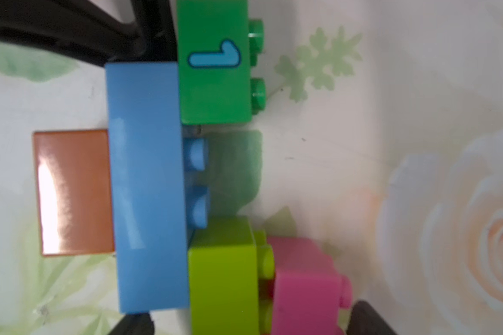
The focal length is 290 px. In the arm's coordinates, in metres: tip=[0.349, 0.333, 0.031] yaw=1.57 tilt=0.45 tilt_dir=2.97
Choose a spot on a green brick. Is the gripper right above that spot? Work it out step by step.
Green brick: pixel (230, 253)
Going straight down, the gripper lands at: (252, 312)
Offset right in the image ~ -0.007 m
Offset up in the image ~ 0.023 m
Image right, in the arm's axes = (cos(yaw), sin(yaw)) = (cos(1.57), sin(1.57)) = (0.001, 1.000)
Image up, in the arm's axes = (-sin(yaw), cos(yaw)) = (-1.000, 0.001)
Move = offset right * image right + offset up * image up = -0.007 * (0.001, 1.000) + 0.023 * (-1.000, 0.001) = (-0.023, -0.007) m
Goal = tip + move = (0.349, 0.333) + (-0.023, -0.007) = (0.326, 0.326) m
Distance to move = sqrt((-0.023)**2 + (-0.007)**2) = 0.024 m
Lined up (within 0.02 m)? 0.024 >= 0.02, so no
